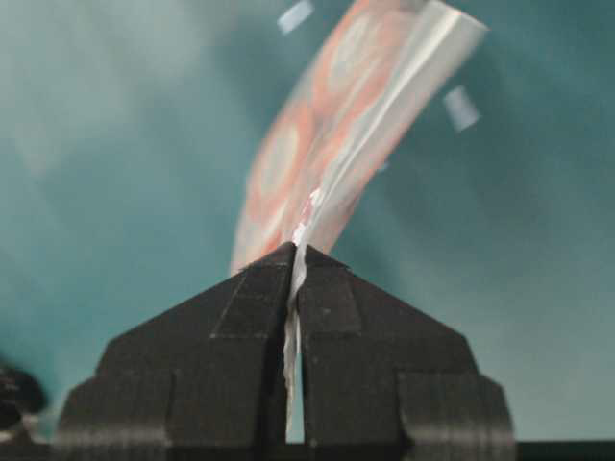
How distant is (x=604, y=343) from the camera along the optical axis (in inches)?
11.87

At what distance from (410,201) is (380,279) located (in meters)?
0.046

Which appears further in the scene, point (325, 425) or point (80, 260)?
point (80, 260)

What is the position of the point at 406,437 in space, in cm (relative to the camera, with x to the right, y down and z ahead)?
(1.3, 2.4, 7.7)

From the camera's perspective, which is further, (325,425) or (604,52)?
(604,52)

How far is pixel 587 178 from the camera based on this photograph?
0.941 feet

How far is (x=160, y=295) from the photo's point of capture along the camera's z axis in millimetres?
382

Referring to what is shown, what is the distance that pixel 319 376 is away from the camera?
0.269 ft

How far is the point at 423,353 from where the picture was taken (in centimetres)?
8.4

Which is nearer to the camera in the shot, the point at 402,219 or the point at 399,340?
the point at 399,340

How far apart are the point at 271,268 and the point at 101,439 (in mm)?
58

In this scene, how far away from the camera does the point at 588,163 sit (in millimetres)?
285

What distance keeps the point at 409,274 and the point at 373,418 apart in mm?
253

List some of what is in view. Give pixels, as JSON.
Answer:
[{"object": "bag", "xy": [336, 134]}]

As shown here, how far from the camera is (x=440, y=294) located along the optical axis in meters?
0.323

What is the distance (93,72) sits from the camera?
359mm

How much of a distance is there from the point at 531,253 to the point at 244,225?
0.152 metres

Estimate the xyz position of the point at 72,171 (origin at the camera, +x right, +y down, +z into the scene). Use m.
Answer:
(-0.141, -0.042, 0.381)
